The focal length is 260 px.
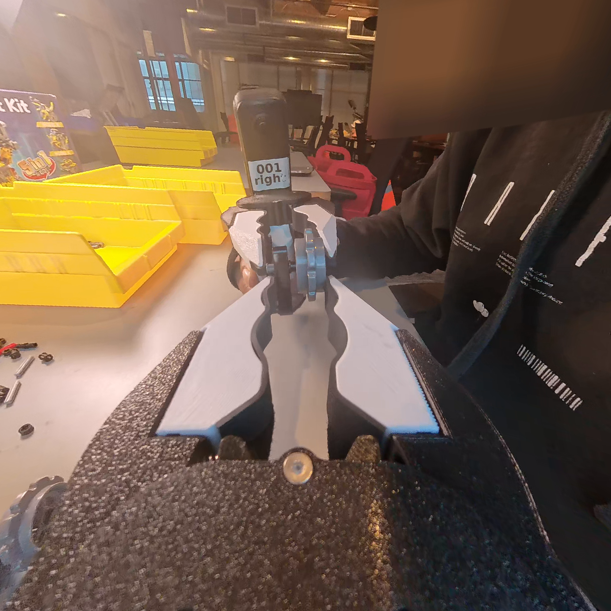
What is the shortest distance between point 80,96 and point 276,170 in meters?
0.876

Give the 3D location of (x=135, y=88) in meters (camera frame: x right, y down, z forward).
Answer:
(-2.491, -3.181, 3.754)

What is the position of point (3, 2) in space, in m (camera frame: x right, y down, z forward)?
(-0.494, -0.495, 0.419)

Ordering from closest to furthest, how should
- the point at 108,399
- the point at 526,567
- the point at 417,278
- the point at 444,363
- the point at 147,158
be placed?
the point at 526,567
the point at 108,399
the point at 444,363
the point at 417,278
the point at 147,158

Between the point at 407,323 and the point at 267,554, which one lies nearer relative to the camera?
the point at 267,554

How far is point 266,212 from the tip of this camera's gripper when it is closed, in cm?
9.3

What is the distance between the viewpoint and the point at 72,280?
0.293 m

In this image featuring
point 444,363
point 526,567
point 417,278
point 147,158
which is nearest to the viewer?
point 526,567

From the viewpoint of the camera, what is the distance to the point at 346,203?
3.316 ft

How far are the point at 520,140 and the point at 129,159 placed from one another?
106.9cm

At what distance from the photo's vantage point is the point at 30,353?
25.9cm

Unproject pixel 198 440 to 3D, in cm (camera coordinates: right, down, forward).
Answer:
(-2.5, 3.2, 6.0)

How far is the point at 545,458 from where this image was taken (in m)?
0.163

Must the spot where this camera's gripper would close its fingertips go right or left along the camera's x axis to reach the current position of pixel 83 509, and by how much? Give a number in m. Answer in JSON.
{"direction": "left", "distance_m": 0.043}

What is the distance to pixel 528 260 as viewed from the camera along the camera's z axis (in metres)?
0.176

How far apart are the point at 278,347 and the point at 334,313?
18.7 cm

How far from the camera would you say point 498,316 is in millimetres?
192

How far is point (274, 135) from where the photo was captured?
231 mm

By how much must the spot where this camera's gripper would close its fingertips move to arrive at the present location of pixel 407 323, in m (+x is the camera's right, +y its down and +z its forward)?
(0.127, 0.037, 0.167)

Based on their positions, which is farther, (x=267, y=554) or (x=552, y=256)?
(x=552, y=256)

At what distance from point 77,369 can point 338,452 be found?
25.3 centimetres

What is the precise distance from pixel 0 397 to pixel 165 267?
24.9cm

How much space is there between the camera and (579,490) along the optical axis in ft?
0.479

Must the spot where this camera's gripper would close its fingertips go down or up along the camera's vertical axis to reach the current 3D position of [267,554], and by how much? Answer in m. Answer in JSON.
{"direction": "down", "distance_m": 0.054}

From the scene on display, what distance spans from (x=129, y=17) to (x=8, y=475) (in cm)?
540.1

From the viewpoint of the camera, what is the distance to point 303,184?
0.733 m

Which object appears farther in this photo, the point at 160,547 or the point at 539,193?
the point at 539,193
